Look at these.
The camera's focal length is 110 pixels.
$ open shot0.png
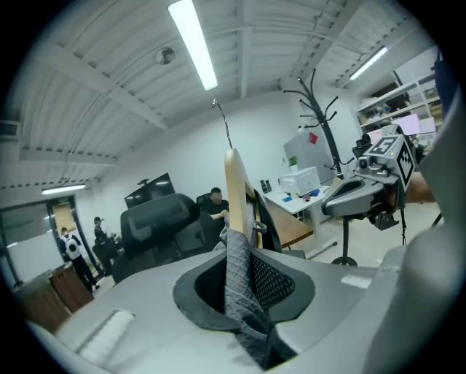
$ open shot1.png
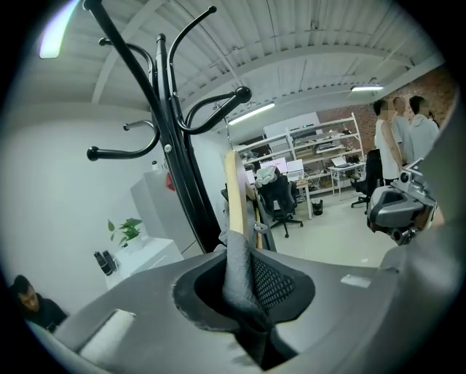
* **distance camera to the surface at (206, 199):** 0.18 m
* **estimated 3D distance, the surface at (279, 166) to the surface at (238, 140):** 1.84 m
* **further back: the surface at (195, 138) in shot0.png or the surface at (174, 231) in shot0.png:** The surface at (195, 138) in shot0.png
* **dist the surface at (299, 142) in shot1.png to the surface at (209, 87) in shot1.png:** 2.22 m
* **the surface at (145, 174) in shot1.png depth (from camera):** 0.78 m
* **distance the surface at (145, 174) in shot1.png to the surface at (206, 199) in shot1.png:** 0.94 m
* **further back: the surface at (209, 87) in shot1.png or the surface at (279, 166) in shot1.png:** The surface at (279, 166) in shot1.png
